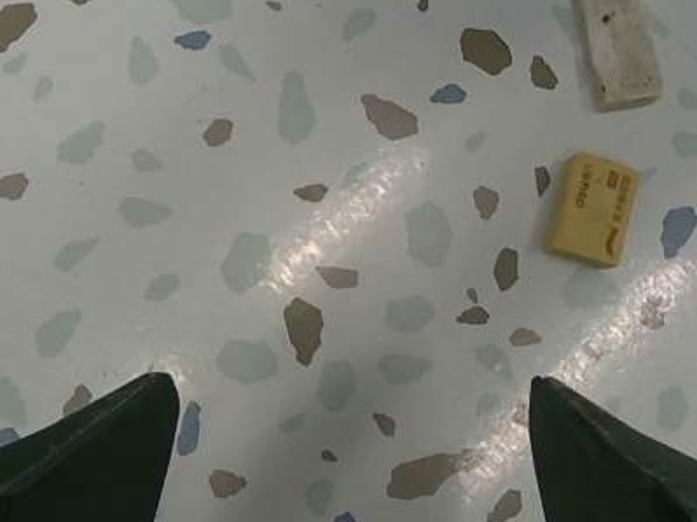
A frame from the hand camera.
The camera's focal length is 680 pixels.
closer to camera (point (168, 393) vs point (451, 337)): Point (168, 393)
estimated depth of point (390, 383): 0.213m
point (27, 70) camera depth: 0.222m
point (231, 318) camera distance: 0.214m
point (486, 135) distance from viewpoint: 0.225m
point (657, 109) depth: 0.229m
Euclidean distance point (231, 318) to point (486, 135): 0.102m
